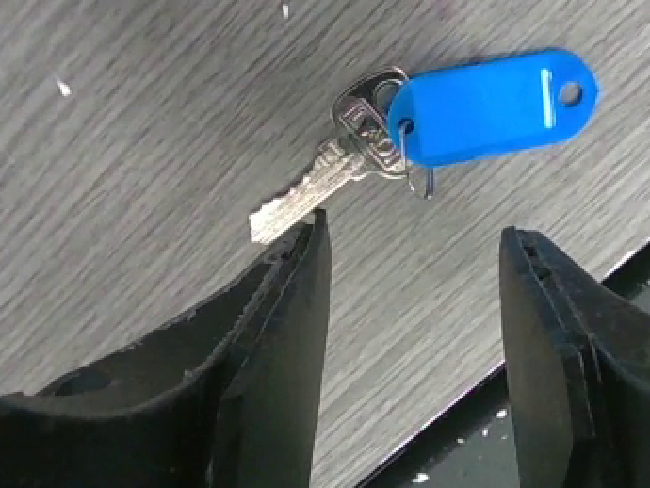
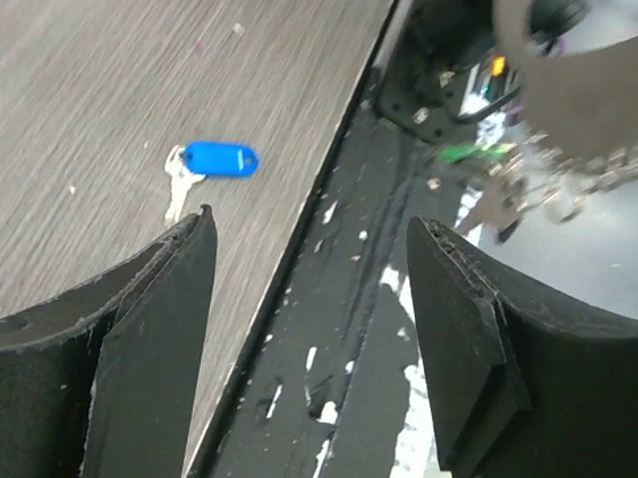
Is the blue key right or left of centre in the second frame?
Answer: left
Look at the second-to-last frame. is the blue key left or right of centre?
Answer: right
